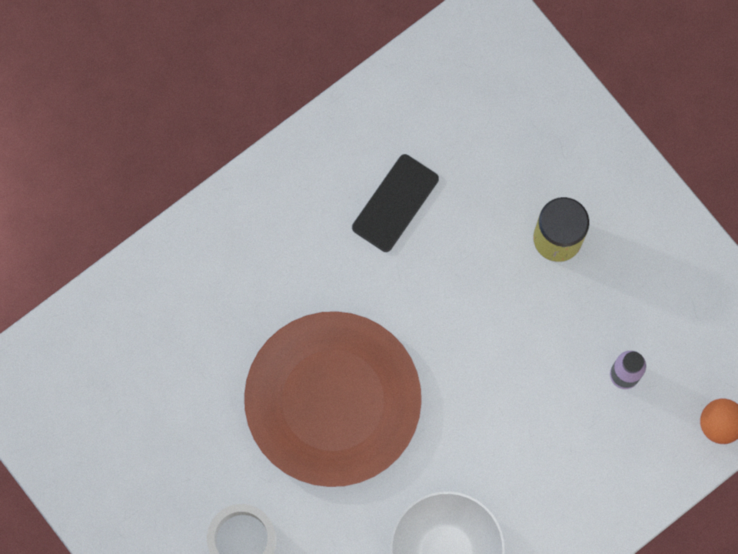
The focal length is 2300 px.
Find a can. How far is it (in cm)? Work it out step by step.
Position in the image: (561, 229)
Endpoints: (537, 221), (585, 237)
Size in pixels = sqrt((585 - 537)**2 + (237 - 221)**2) = 51 px
Physical size ~ 7.2 cm
Depth = focal length * physical size / size in pixels = 2300 * 7.2 / 51 = 324.7 cm
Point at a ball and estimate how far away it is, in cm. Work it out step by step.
Position in the image: (720, 421)
Endpoints: (718, 398), (718, 443)
Size in pixels = 443 - 398 = 45 px
Physical size ~ 6.4 cm
Depth = focal length * physical size / size in pixels = 2300 * 6.4 / 45 = 327.1 cm
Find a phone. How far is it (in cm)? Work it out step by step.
Position in the image: (395, 203)
Endpoints: (368, 241), (422, 164)
Size in pixels = sqrt((422 - 368)**2 + (241 - 164)**2) = 94 px
Physical size ~ 14.3 cm
Depth = focal length * physical size / size in pixels = 2300 * 14.3 / 94 = 349.9 cm
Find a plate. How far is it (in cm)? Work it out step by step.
Position in the image: (332, 398)
Endpoints: (270, 337), (395, 461)
Size in pixels = sqrt((395 - 270)**2 + (461 - 337)**2) = 176 px
Physical size ~ 25.8 cm
Depth = focal length * physical size / size in pixels = 2300 * 25.8 / 176 = 337.2 cm
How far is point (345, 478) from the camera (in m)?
3.320
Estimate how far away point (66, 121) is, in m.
4.338
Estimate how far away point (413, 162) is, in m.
3.430
